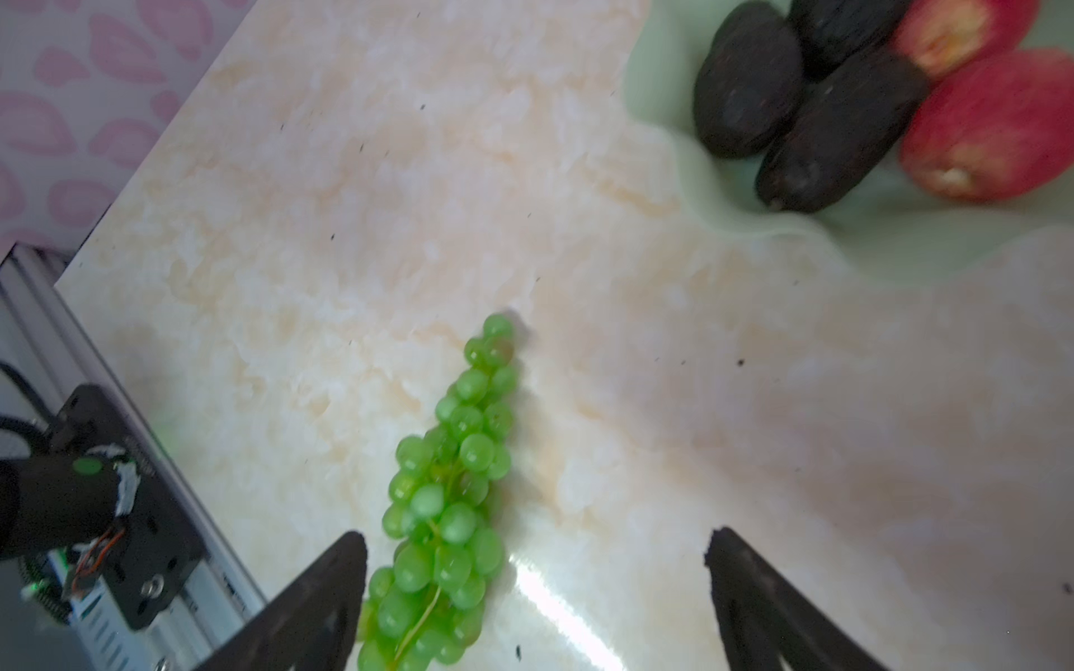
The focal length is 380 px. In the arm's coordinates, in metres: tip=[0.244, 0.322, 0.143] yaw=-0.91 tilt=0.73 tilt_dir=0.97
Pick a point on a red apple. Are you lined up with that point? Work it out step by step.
Red apple: pixel (948, 33)
Where the gripper would land, going straight down: (589, 478)
Error right in the image ≈ 0.181 m
Error up in the image ≈ 0.197 m
Image right, in the arm's axes = (cos(yaw), sin(yaw)) = (cos(-0.91), sin(-0.91)) = (0.614, -0.790)
Image up, in the arm's axes = (-sin(yaw), cos(yaw)) = (0.790, 0.614)
Move = error right * image right + error up * image up = 0.181 * (0.614, -0.790) + 0.197 * (0.790, 0.614) = (0.267, -0.022) m
Target = tip + move = (0.244, 0.322) + (0.267, -0.022) = (0.511, 0.300) m
Distance to move = sqrt(0.267^2 + (-0.022)^2) = 0.268 m
Lined up (within 0.02 m)? 0.268 >= 0.02, so no
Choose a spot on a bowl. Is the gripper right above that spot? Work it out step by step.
Bowl: pixel (908, 236)
Where the gripper would land, going straight down: (589, 478)
Error right in the image ≈ 0.152 m
Error up in the image ≈ 0.106 m
Image right, in the arm's axes = (cos(yaw), sin(yaw)) = (cos(-0.91), sin(-0.91)) = (0.614, -0.790)
Image up, in the arm's axes = (-sin(yaw), cos(yaw)) = (0.790, 0.614)
Move = error right * image right + error up * image up = 0.152 * (0.614, -0.790) + 0.106 * (0.790, 0.614) = (0.177, -0.055) m
Target = tip + move = (0.244, 0.322) + (0.177, -0.055) = (0.421, 0.267) m
Distance to move = sqrt(0.177^2 + (-0.055)^2) = 0.185 m
Lined up (within 0.02 m)? 0.185 >= 0.02, so no
